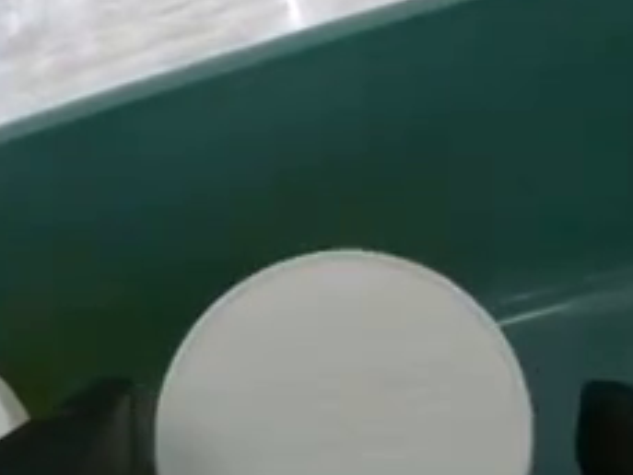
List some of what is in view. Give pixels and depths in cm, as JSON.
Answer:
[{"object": "white-capped bottle", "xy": [341, 440], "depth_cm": 10.9}]

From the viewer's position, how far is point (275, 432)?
11.0 cm

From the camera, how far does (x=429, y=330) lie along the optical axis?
0.372ft

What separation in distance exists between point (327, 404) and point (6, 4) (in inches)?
6.66

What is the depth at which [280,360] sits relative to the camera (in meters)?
0.114

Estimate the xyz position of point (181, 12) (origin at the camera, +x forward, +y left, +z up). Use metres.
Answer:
(0.224, 0.034, 0.056)

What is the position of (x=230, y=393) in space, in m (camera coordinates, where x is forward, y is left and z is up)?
(0.113, 0.011, -0.020)

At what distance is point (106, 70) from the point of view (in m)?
0.220

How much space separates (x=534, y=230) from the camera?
0.163 m

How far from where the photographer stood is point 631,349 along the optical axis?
174 millimetres

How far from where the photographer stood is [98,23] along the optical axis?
22.6 cm

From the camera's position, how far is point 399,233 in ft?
0.512
